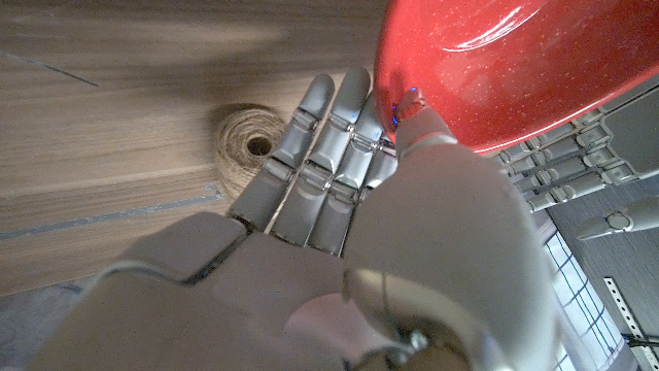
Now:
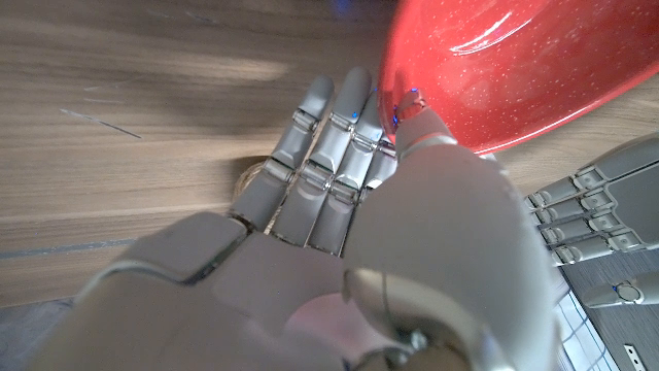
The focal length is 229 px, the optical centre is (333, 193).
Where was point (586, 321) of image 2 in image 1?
[571, 257]
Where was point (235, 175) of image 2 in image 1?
[213, 129]
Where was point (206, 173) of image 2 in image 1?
[182, 129]
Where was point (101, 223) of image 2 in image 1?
[80, 195]
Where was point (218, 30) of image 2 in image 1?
out of view
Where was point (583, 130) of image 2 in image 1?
hidden
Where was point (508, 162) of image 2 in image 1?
hidden
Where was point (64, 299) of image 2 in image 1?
[63, 283]
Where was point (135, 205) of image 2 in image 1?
[112, 172]
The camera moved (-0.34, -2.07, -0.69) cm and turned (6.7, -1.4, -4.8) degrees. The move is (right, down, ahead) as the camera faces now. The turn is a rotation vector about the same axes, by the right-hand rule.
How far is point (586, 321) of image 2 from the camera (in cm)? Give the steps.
Same point in image 1: (571, 257)
Lens distortion: small, but non-square pixels can throw off triangulation
Estimated depth ≈ 69.2 cm
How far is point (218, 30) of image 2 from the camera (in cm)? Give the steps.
Same point in image 1: out of view, so can't triangulate
Estimated depth ≈ 11.7 cm
